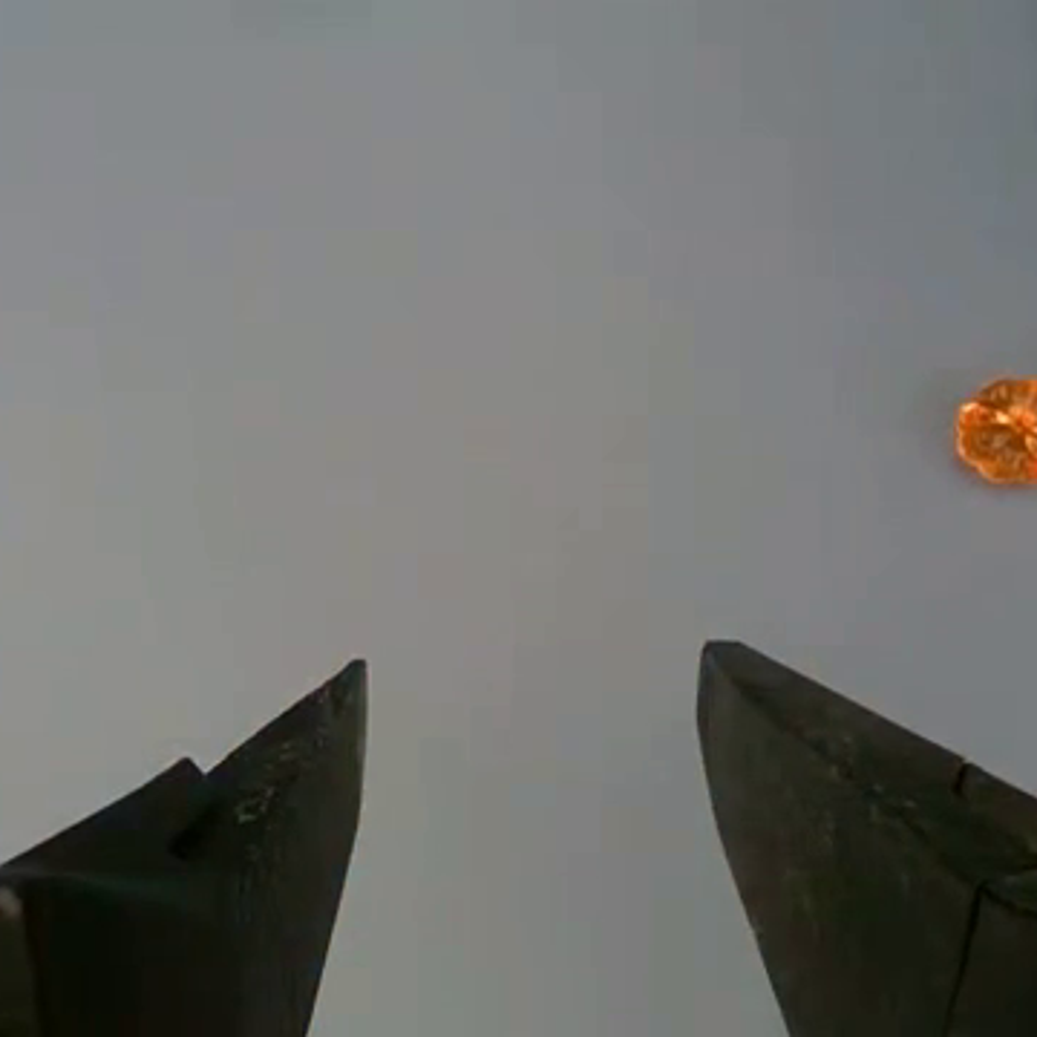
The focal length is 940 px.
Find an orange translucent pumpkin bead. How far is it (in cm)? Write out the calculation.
Pixel: (1015, 419)
Opposite edges: (1016, 378), (1016, 482)
Span in pixels = 482 − 378 = 104 px
Actual span ≈ 2.3 cm
Depth = focal length × actual span / span in pixels = 940 × 2.3 / 104 = 20.8 cm
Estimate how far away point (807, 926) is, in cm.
8.0
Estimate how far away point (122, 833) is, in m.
0.06
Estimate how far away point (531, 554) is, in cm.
23.0
